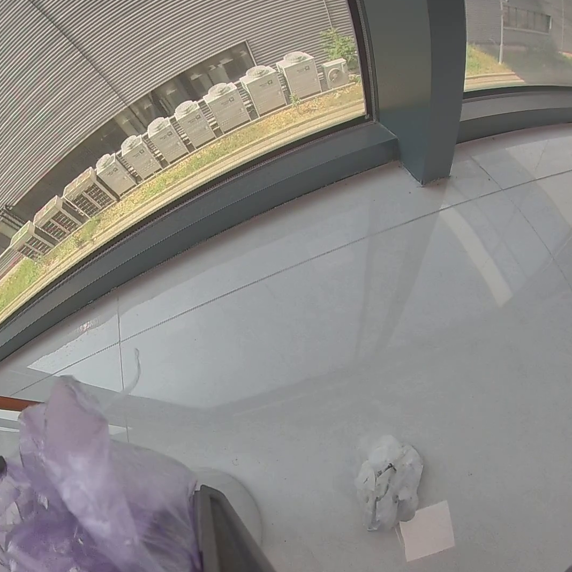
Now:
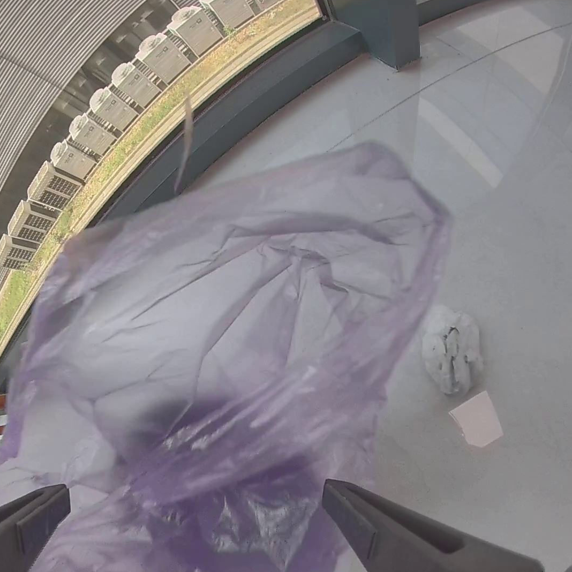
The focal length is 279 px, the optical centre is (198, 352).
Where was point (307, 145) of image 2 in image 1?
[324, 239]
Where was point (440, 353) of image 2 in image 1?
[369, 489]
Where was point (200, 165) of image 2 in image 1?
[221, 225]
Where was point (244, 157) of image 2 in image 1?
[263, 231]
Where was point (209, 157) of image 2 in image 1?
[231, 220]
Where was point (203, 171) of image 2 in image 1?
[222, 231]
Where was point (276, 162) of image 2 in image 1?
[290, 246]
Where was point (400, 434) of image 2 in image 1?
[318, 545]
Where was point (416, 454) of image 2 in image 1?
[327, 569]
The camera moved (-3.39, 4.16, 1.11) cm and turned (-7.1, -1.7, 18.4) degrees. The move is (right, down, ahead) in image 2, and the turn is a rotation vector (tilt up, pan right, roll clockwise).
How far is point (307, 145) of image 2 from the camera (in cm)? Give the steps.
Same point in image 1: (324, 239)
Lens distortion: too large to triangulate
Estimated depth ≈ 36.3 cm
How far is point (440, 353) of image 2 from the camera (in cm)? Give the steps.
Same point in image 1: (369, 489)
Lens distortion: too large to triangulate
Estimated depth ≈ 22.5 cm
